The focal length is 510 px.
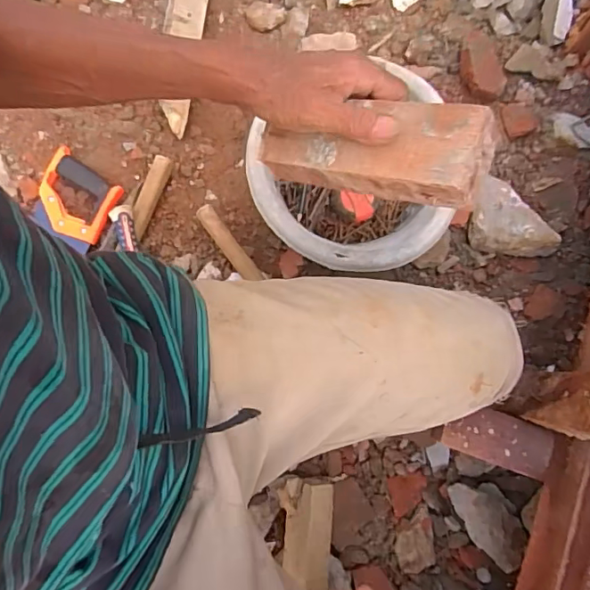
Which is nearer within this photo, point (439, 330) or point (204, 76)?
point (204, 76)

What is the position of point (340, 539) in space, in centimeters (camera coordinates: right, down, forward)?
(6.2, 33.8, 69.9)

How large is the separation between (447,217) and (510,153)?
246 millimetres

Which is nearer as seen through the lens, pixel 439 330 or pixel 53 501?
pixel 53 501

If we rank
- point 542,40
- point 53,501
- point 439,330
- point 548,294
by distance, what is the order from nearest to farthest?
point 53,501 < point 439,330 < point 548,294 < point 542,40

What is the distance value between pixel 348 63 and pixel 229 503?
14.42 inches

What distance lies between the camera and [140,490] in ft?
1.271

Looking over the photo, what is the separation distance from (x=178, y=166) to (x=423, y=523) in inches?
25.18

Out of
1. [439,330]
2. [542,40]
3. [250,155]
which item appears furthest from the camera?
[542,40]

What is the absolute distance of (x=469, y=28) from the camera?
0.829m

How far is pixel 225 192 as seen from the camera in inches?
31.06

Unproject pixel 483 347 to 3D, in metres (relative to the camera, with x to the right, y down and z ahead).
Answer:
(0.184, 0.051, 0.493)

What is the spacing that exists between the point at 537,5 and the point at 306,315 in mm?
706

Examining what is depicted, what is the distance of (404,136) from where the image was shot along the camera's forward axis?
1.088 feet

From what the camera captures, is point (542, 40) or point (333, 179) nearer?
point (333, 179)

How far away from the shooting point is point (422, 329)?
475mm

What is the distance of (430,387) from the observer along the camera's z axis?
0.490 metres

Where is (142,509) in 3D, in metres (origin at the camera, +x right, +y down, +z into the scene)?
(-0.119, 0.167, 0.394)

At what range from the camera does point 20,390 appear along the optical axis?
246 mm

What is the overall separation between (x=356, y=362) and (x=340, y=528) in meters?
0.353

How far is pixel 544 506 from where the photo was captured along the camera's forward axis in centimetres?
51.0

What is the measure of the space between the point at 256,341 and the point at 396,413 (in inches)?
6.29

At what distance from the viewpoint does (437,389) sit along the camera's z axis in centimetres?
49.2
